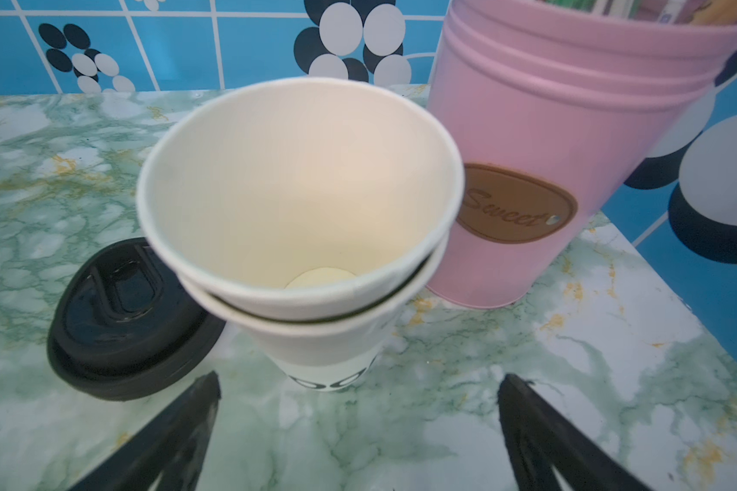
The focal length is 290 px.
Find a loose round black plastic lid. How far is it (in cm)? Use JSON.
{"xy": [125, 319], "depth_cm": 14.9}
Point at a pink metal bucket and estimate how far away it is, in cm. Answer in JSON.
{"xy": [548, 130], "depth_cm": 10.3}
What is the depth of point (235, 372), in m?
0.16
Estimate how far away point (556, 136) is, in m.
0.10
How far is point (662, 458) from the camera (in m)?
0.14
